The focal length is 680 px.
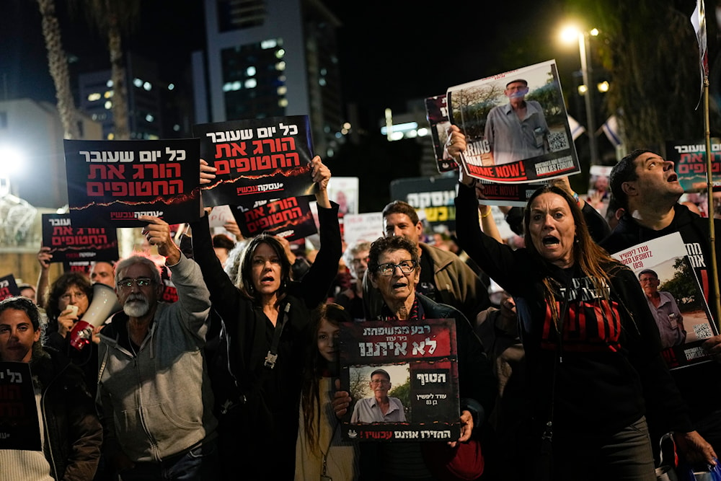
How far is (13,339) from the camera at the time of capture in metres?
3.78

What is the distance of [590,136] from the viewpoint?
21156 millimetres

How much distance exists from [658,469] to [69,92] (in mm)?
20533

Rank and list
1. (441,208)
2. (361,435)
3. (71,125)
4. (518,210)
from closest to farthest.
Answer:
(361,435), (518,210), (441,208), (71,125)

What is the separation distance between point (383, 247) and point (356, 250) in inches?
100

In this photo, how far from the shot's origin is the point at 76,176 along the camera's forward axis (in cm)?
410

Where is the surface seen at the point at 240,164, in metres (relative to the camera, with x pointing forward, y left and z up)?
(4.57, 0.81, 0.51)

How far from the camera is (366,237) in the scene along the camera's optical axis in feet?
31.7

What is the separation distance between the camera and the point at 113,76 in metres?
20.5

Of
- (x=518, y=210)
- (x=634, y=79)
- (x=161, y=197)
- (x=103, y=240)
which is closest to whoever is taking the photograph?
(x=161, y=197)

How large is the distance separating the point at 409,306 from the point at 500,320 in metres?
1.03

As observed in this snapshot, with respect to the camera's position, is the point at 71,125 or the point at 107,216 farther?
the point at 71,125

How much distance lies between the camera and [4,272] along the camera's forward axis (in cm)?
1628

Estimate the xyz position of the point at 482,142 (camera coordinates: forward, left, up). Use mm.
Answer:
(4617, -830, 666)

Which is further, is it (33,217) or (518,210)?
(33,217)

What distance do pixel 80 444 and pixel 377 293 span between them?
222cm

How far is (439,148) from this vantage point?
577 centimetres

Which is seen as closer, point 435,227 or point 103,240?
point 103,240

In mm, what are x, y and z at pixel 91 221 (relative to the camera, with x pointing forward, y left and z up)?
(4066, 1611, 116)

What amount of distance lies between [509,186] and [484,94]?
2.14 feet

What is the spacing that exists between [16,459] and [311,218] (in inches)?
144

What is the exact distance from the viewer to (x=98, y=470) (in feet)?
14.1

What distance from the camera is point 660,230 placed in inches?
157
